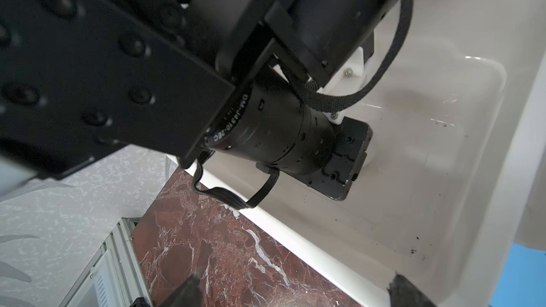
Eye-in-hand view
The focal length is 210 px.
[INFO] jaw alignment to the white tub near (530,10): 6.6 inches right / 4.3 inches up
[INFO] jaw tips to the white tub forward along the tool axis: 4.5 inches
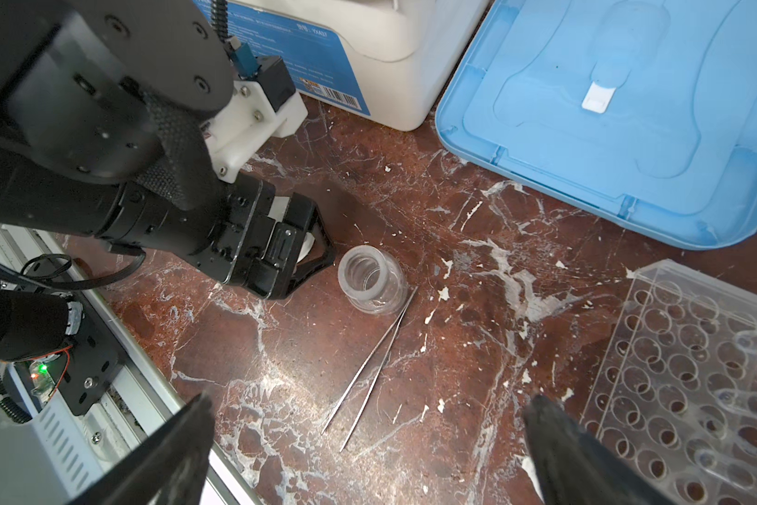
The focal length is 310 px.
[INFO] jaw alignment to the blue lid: 9.2 inches right / 2.6 inches up
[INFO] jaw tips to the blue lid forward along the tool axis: 8.9 inches
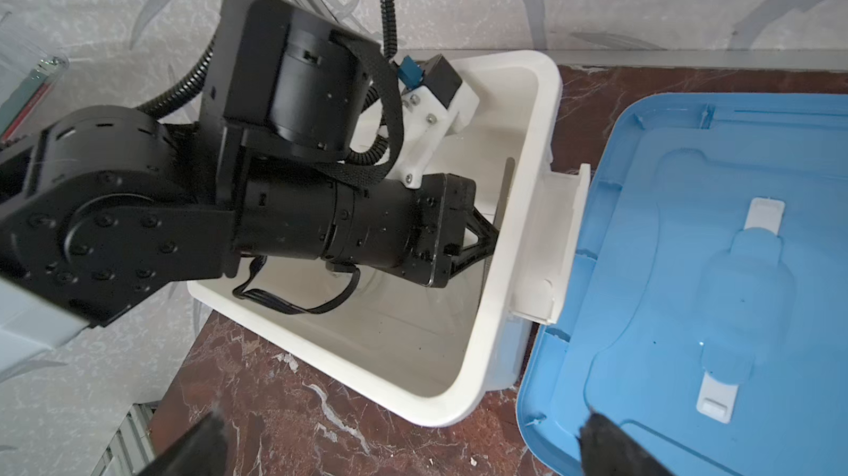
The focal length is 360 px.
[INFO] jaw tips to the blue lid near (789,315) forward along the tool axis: 5.3 inches
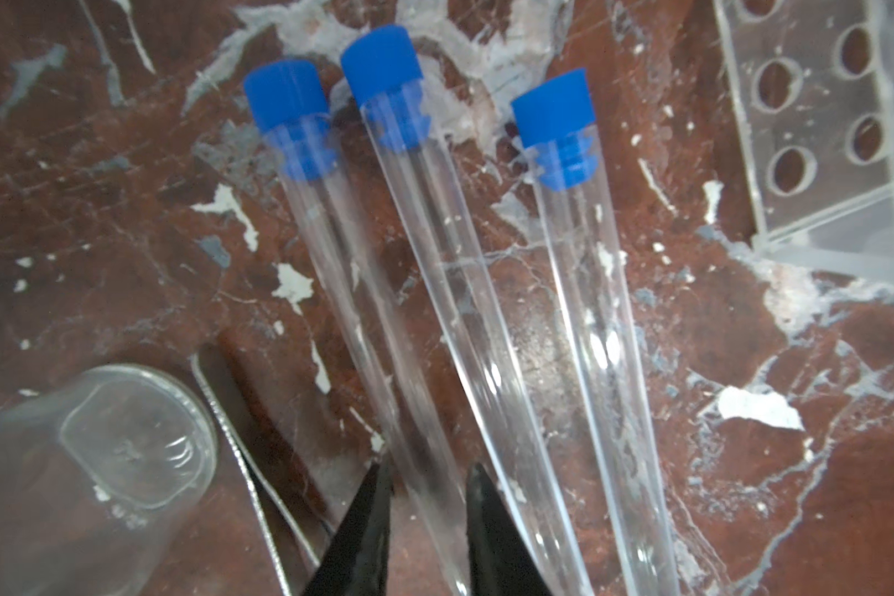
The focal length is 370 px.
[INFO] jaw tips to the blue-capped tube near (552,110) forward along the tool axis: 0.8 inches
